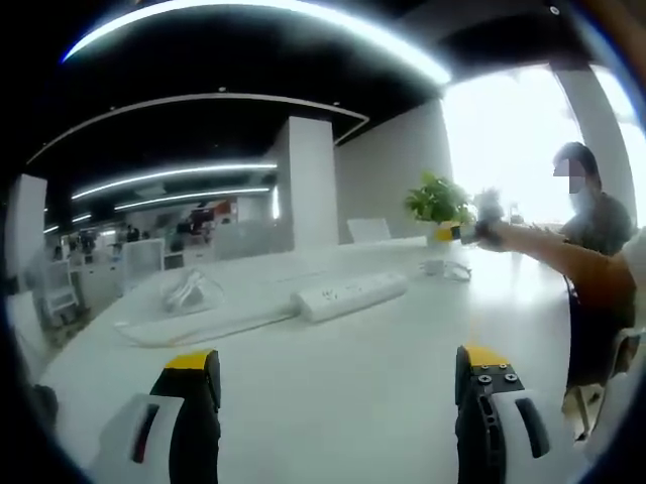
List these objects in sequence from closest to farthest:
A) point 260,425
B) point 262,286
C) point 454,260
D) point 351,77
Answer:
point 260,425, point 262,286, point 454,260, point 351,77

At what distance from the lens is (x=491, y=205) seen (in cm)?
34.0

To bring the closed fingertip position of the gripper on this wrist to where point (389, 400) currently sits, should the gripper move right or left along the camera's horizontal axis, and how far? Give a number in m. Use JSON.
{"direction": "right", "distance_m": 0.046}

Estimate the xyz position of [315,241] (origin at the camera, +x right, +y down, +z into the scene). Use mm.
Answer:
(-227, -150, 2887)

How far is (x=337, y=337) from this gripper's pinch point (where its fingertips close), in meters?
0.130

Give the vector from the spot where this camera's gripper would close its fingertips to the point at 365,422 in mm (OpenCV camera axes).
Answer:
(26, 68, -12)

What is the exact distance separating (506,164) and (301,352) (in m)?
2.348

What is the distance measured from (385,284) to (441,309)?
0.109m

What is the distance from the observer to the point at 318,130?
267.7cm

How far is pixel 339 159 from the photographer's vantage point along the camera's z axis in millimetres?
3646

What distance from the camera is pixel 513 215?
2.198 ft

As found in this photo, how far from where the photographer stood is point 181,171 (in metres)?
3.229

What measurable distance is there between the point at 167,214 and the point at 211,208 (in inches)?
40.08

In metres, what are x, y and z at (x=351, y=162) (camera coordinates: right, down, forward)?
(0.330, -1.514, 3.370)

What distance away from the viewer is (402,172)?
2.575 meters

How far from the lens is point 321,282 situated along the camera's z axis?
0.492 m

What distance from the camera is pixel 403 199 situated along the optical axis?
2.643 m

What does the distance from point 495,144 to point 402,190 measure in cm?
139.0

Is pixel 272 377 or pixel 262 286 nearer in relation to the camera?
pixel 272 377

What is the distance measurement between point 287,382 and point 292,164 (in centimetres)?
278.3

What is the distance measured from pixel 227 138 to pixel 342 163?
2.067m

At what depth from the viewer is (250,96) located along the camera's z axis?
6.286 ft

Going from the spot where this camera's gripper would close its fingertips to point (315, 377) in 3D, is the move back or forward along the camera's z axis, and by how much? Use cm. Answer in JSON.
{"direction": "forward", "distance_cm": 4.6}

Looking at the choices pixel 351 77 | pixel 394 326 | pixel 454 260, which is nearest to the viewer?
pixel 394 326

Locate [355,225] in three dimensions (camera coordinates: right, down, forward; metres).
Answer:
(0.174, -0.201, 1.565)

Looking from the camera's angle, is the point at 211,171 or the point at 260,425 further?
the point at 211,171

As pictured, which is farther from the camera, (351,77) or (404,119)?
(404,119)
